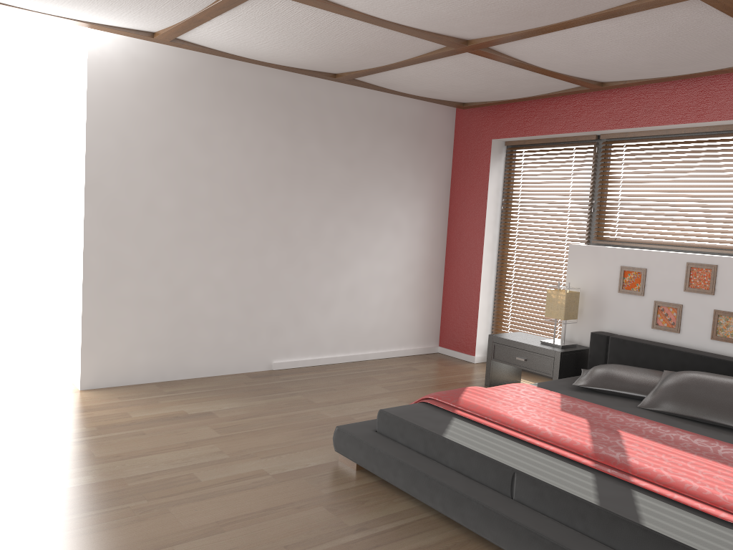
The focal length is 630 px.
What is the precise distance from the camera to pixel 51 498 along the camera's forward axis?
278 centimetres

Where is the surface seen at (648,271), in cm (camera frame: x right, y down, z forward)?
(203, -3, 456)

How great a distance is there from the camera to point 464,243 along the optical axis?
6138mm

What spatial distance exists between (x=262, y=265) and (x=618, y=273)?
276cm

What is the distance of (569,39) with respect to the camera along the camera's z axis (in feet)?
11.4

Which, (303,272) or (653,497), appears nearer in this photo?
(653,497)

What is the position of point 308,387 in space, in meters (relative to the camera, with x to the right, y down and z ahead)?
(-0.44, 0.85, 4.84)

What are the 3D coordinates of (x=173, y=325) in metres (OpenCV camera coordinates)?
(-1.44, 0.38, 4.74)

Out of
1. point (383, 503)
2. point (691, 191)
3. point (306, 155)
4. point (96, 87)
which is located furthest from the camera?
point (306, 155)

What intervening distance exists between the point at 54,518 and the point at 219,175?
9.32ft

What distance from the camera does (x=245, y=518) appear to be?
107 inches

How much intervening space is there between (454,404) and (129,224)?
2611 mm

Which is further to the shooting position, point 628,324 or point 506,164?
point 506,164

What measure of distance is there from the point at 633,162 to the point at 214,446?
374 centimetres

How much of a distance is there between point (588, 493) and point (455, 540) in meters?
0.58

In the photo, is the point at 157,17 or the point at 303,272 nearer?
the point at 157,17

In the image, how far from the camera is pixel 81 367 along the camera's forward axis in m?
4.38

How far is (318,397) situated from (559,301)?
1943 millimetres

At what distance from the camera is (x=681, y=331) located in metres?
4.37

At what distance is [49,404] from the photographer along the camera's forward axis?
13.3ft

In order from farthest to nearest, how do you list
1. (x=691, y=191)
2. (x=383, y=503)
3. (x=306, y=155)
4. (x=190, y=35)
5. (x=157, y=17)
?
(x=306, y=155)
(x=691, y=191)
(x=190, y=35)
(x=157, y=17)
(x=383, y=503)

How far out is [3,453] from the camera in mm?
3231

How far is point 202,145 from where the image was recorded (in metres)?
4.72
